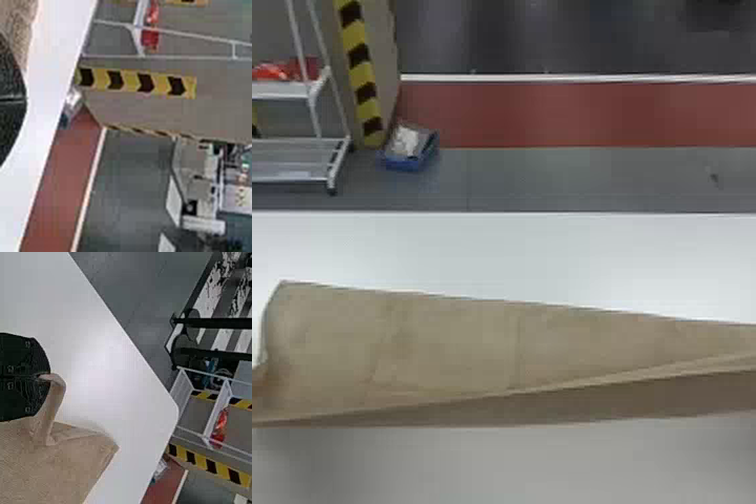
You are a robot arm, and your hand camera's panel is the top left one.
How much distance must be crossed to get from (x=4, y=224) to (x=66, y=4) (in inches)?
13.42

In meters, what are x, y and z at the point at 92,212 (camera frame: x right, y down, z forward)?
(-0.265, 0.712, 3.518)

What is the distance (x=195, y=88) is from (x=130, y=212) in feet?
8.67

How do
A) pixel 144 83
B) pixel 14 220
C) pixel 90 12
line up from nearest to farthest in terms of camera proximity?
pixel 14 220 < pixel 90 12 < pixel 144 83

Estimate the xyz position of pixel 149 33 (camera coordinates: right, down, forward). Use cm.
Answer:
(13.8, -52.5, 231.5)

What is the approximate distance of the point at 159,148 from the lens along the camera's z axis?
584.0cm

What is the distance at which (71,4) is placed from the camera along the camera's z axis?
0.68 meters

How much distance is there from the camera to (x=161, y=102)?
102.99 inches

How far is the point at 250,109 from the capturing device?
2.45 metres

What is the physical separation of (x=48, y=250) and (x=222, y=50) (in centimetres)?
169.2

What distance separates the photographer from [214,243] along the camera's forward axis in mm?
14296

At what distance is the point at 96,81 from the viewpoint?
101.64 inches

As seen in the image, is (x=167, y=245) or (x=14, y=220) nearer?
(x=14, y=220)

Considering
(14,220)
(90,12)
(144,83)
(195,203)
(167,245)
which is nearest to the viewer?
(14,220)

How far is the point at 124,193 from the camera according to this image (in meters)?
4.40

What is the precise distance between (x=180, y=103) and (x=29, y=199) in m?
2.01

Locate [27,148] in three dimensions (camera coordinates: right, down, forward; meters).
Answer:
(-0.138, 0.030, 0.610)

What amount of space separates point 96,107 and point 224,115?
88.9 centimetres

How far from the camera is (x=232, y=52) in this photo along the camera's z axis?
7.909 feet

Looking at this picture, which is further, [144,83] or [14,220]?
[144,83]

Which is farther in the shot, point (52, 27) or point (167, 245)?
point (167, 245)

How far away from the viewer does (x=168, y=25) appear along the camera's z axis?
2583 mm

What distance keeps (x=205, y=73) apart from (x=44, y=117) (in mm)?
1863
